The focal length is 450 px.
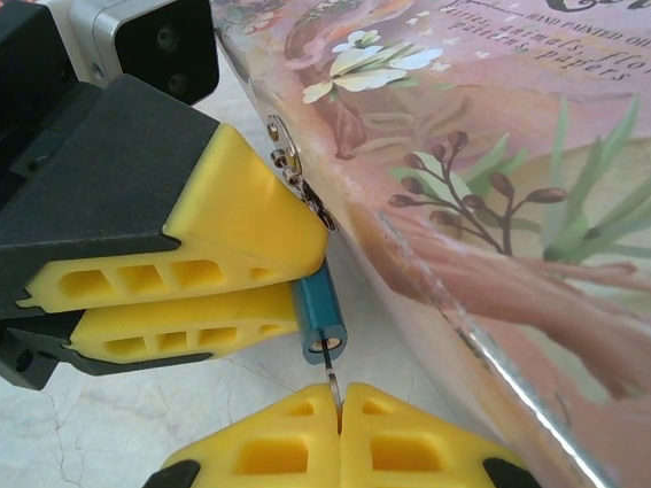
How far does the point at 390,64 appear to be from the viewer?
0.348 ft

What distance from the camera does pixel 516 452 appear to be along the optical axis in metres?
0.065

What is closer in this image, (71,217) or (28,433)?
(71,217)

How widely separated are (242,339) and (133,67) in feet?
0.321

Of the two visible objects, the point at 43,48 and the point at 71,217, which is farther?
the point at 43,48

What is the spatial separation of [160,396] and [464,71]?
19.1 cm

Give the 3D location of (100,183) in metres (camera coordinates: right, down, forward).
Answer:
(-0.046, -0.013, 0.093)

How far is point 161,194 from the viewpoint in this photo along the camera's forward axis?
0.093 metres

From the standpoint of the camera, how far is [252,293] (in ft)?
0.402

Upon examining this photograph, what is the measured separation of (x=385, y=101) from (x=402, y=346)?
10.3 centimetres

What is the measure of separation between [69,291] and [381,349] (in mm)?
114

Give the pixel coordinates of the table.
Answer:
(63, 447)

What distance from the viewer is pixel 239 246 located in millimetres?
97

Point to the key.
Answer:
(334, 387)

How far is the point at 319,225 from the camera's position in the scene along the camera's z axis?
115mm

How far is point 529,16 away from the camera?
103 millimetres

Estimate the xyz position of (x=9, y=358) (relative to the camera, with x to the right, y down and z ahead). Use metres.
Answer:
(-0.085, 0.031, 0.122)

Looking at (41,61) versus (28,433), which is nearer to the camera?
(41,61)

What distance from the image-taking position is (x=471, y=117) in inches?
3.43
